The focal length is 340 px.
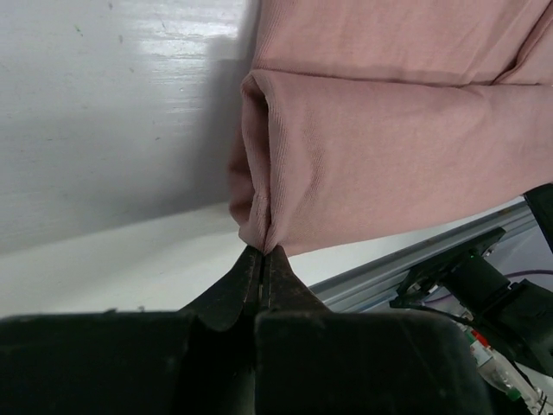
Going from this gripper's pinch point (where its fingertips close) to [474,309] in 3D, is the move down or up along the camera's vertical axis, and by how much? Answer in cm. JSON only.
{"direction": "down", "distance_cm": 10.2}

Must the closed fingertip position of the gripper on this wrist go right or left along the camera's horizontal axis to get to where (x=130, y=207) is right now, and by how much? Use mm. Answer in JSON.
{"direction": "left", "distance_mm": 54}

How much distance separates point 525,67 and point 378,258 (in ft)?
0.606

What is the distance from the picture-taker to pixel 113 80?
102 millimetres

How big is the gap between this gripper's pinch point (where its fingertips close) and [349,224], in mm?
46

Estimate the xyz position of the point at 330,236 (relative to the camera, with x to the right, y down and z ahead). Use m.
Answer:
(0.025, 0.012, 0.166)

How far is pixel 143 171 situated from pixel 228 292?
0.066 meters

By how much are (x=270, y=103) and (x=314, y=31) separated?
3.3cm

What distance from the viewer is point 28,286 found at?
13.6 centimetres

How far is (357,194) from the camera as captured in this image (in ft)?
0.524

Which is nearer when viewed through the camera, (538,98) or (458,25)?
(458,25)

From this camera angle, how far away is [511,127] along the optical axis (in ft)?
0.698

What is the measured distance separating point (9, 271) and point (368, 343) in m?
0.146

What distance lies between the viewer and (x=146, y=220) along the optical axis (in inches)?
5.70

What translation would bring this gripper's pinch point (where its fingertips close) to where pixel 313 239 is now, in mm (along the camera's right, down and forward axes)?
(22, -4, 11)

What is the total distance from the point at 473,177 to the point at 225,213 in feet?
0.510

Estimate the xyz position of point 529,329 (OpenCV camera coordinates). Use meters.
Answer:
(0.269, 0.126, 0.360)

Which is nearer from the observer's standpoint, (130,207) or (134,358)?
(134,358)

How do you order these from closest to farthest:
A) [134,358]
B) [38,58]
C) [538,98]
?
[134,358], [38,58], [538,98]

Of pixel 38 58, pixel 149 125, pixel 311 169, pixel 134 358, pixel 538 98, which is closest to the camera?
pixel 134 358

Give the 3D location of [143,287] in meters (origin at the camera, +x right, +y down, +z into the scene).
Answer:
(-0.070, 0.039, 0.174)

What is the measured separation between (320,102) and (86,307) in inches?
5.67

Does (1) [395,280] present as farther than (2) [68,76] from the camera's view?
Yes

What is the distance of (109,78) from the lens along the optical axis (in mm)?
100

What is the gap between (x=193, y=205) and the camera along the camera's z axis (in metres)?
0.154

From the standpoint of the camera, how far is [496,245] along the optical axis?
0.561 meters

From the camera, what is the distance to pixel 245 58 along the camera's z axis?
118 millimetres
